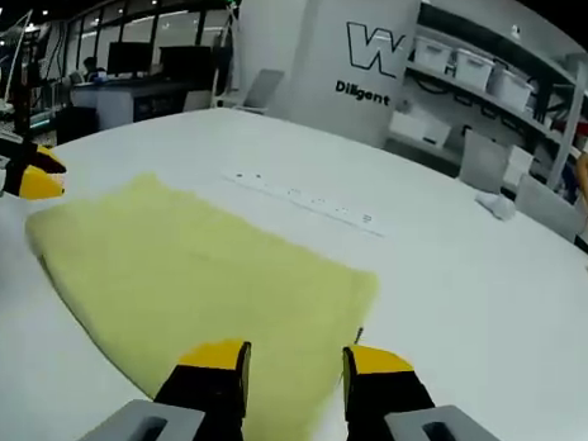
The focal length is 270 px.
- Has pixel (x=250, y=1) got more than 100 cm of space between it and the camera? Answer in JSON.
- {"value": true}
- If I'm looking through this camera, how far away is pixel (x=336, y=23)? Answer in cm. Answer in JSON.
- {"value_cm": 204.7}
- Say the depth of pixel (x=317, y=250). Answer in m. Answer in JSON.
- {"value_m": 0.319}
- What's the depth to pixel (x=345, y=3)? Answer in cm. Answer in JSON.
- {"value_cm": 191.7}
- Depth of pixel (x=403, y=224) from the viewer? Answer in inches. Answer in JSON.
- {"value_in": 16.8}
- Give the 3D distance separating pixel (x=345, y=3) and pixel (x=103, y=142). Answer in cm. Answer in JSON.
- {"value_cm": 256.7}
